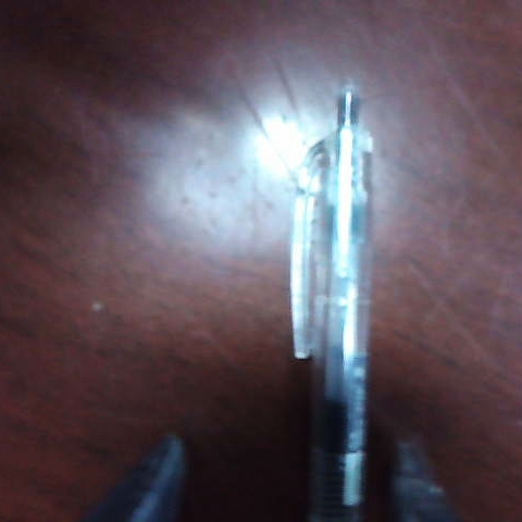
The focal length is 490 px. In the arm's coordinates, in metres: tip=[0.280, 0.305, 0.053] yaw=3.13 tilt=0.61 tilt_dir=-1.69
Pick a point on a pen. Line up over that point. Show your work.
Pen: pixel (340, 315)
Spot straight below the gripper: (285, 435)
Error right in the image ≈ 0.012 m
Error up in the image ≈ 0.026 m
Image right, in the arm's axes = (cos(yaw), sin(yaw)) = (cos(3.13), sin(3.13)) = (-1.000, 0.012)
Image up, in the arm's axes = (-sin(yaw), cos(yaw)) = (-0.012, -1.000)
Move = error right × image right + error up × image up = 0.012 × (-1.000, 0.012) + 0.026 × (-0.012, -1.000) = (-0.012, -0.026) m
Goal = tip + move = (0.280, 0.305) + (-0.012, -0.026) = (0.268, 0.279) m
Length of the move = √((-0.012)² + (-0.026)²) = 0.029 m
Lined up to begin with (within 0.02 m)? 0.029 ≥ 0.02, so no
